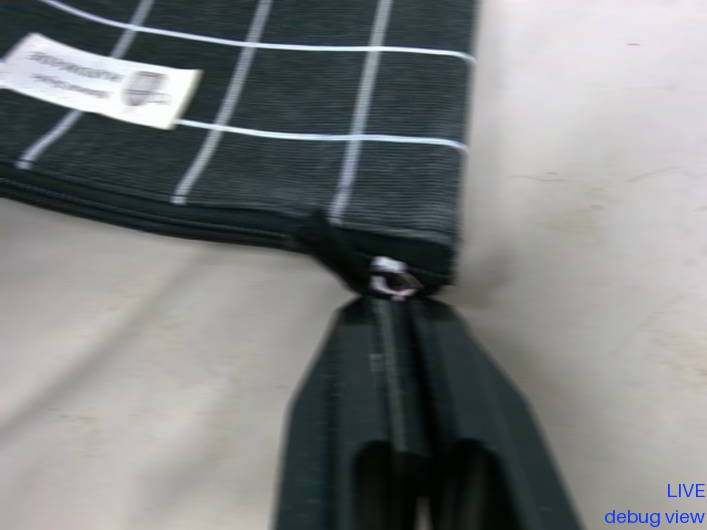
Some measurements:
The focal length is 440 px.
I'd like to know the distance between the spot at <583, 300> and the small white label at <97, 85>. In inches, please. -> ~5.7 inches
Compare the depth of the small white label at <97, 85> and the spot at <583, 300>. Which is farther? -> The small white label at <97, 85>
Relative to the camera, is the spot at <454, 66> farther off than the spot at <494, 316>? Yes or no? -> Yes
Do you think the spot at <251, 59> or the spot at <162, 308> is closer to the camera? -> The spot at <162, 308>
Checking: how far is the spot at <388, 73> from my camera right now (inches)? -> ~4.6 inches
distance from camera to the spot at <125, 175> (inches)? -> ~4.3 inches
